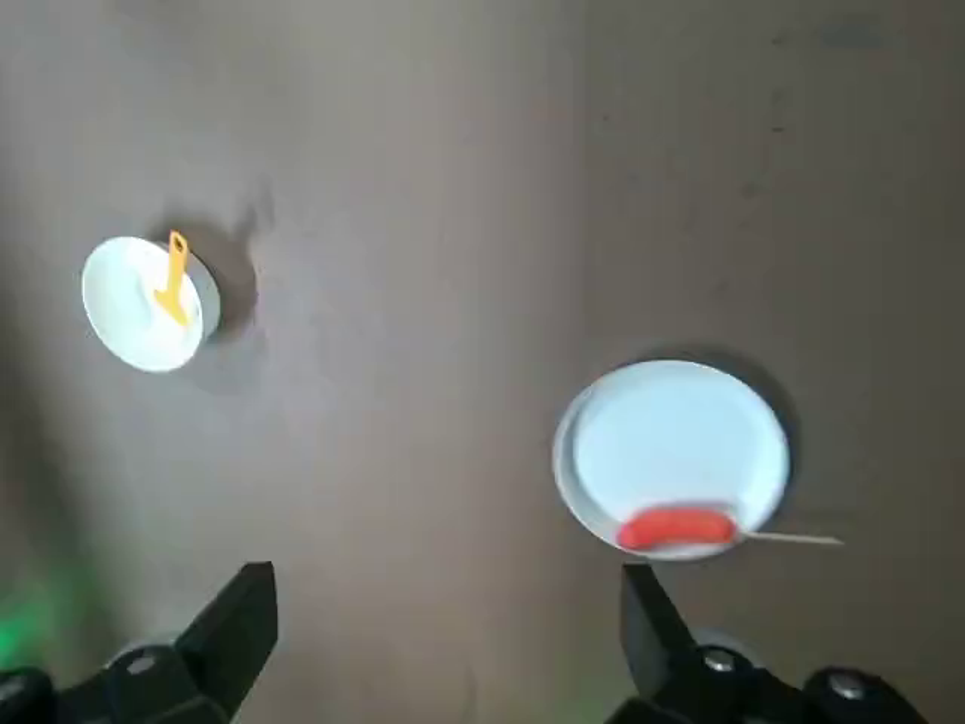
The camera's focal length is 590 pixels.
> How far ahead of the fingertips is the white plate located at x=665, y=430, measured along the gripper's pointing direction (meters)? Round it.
0.33 meters
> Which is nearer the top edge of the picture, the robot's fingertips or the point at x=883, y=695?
the robot's fingertips
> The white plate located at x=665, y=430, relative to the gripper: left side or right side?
right
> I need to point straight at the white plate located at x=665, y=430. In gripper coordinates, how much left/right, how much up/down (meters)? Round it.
0.16 meters to the right; 0.04 meters down
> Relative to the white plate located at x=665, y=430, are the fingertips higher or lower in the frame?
lower
